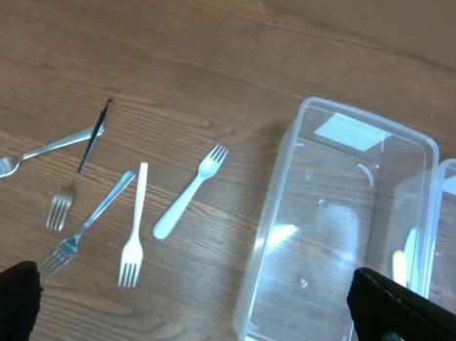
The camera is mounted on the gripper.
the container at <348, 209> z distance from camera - 19 inches.
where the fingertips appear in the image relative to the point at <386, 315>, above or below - Above.
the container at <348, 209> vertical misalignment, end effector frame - Down: 8 inches.
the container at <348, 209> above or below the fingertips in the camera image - Above.
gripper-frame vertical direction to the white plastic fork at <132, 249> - Down.
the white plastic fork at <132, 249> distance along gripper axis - 10 inches.
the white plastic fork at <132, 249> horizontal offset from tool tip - Left: 3 inches.
